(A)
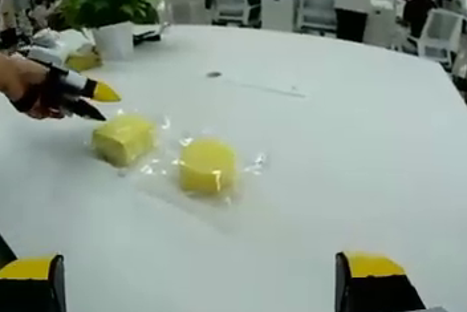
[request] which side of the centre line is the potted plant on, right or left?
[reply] Left
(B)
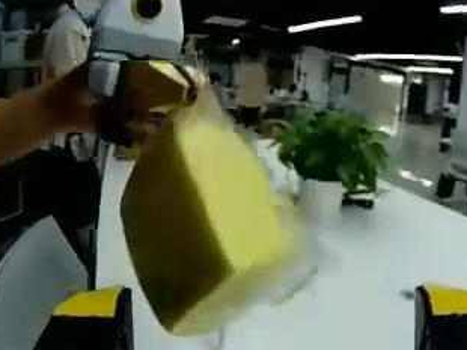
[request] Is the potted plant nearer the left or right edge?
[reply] Right
